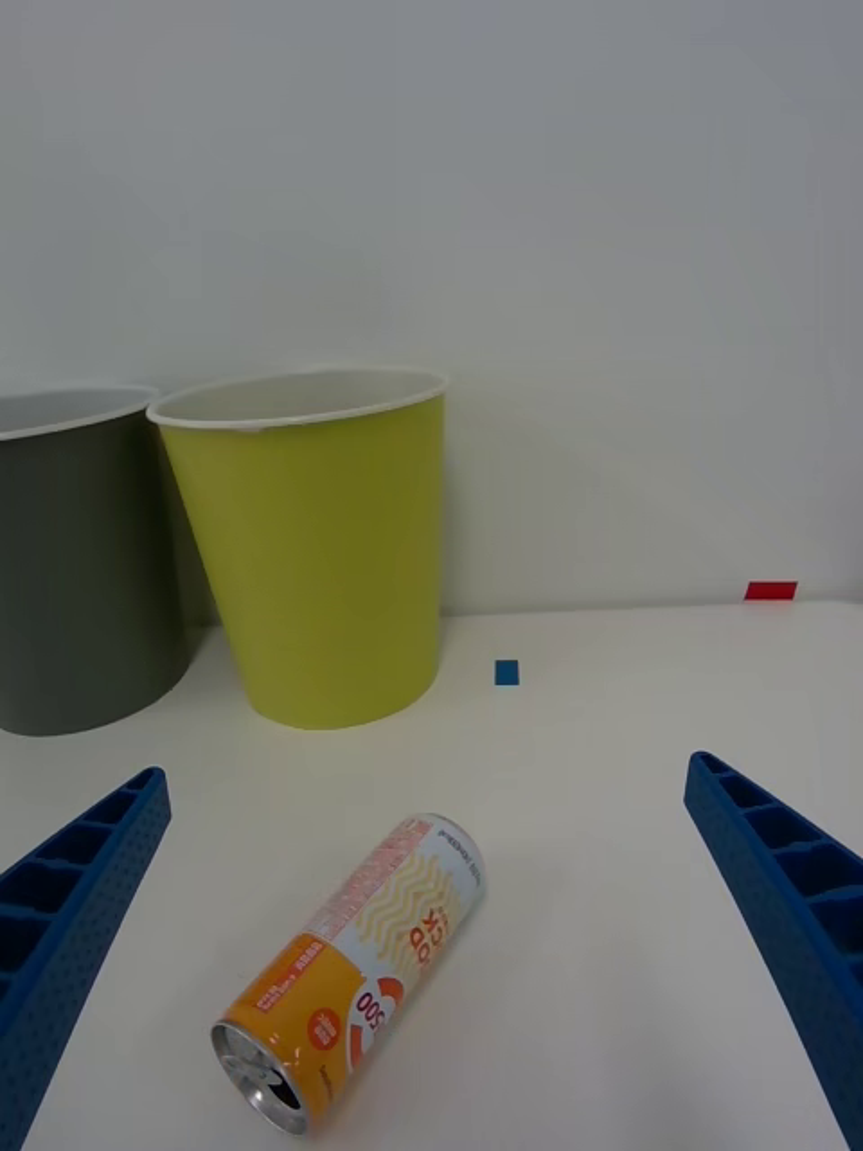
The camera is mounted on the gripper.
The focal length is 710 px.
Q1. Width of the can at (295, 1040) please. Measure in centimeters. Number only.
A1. 5.1

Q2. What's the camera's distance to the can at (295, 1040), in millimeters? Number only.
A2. 260

